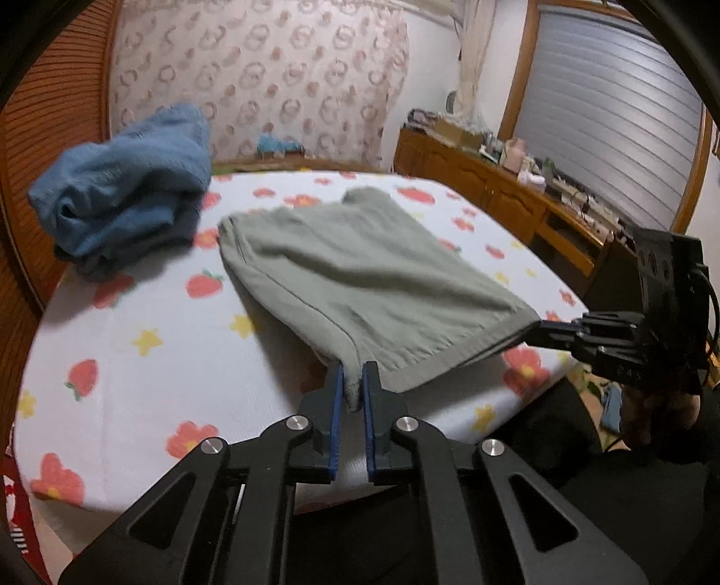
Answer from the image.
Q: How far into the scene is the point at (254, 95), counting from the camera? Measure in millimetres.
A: 1443 mm.
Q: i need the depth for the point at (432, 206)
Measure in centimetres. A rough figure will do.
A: 45 cm.
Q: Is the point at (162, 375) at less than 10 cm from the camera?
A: No.
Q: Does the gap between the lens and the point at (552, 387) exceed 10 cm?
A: Yes.
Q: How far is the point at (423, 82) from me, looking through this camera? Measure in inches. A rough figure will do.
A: 67 in.
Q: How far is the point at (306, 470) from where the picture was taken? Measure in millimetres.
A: 65 mm.
